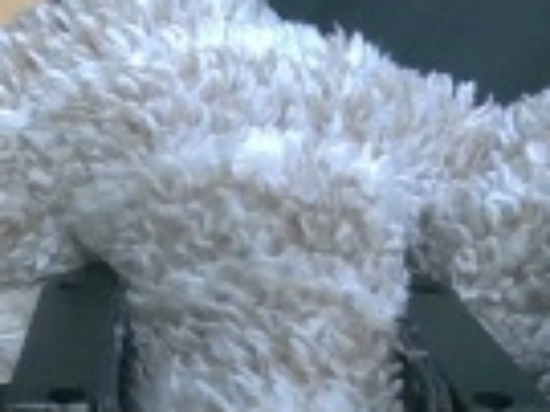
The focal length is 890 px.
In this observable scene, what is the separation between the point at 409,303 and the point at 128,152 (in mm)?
34

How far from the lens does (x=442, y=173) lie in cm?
11.3

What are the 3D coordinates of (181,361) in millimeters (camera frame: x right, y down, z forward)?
(-10, 16, 89)

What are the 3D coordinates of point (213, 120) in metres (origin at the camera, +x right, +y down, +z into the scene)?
(-0.007, -0.009, 0.099)

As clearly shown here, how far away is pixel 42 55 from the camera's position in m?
0.112

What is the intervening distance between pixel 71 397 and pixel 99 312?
0.65 inches

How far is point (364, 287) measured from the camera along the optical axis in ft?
0.308

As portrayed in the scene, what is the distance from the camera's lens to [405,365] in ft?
0.295

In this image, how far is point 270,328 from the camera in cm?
9.0

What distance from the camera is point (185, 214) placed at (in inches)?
3.67

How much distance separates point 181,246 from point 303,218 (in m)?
0.013

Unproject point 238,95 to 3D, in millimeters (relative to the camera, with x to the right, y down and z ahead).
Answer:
(-4, -12, 102)

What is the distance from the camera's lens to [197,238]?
93mm

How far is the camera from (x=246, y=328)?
0.090m

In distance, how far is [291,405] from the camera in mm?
86
